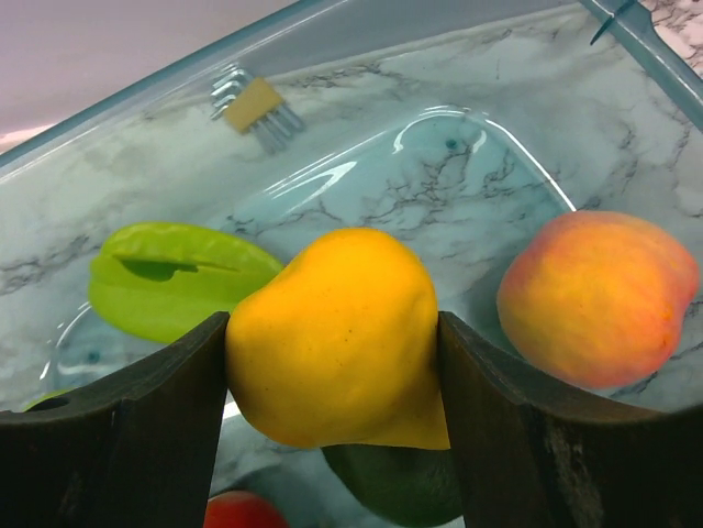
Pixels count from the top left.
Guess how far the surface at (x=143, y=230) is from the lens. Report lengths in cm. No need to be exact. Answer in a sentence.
The surface at (x=143, y=230) lies at roughly 20 centimetres from the camera.
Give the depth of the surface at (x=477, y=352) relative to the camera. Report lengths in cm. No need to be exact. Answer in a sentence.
The distance between the camera and the surface at (x=477, y=352) comes out to 10 centimetres.
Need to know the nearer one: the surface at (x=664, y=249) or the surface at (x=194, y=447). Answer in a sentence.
Of the surface at (x=664, y=249) and the surface at (x=194, y=447), the one in front from the camera's view is the surface at (x=194, y=447).
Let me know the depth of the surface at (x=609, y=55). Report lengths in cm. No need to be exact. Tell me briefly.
The surface at (x=609, y=55) is at a depth of 28 centimetres.
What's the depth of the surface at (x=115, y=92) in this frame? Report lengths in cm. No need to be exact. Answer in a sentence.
From the lens, the surface at (x=115, y=92) is about 26 centimetres away.
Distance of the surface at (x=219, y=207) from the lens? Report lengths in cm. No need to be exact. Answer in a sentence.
The camera sees the surface at (x=219, y=207) at a depth of 25 centimetres.
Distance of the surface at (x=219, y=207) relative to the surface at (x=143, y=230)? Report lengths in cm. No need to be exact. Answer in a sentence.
Measured point to point, the surface at (x=143, y=230) and the surface at (x=219, y=207) are 6 centimetres apart.
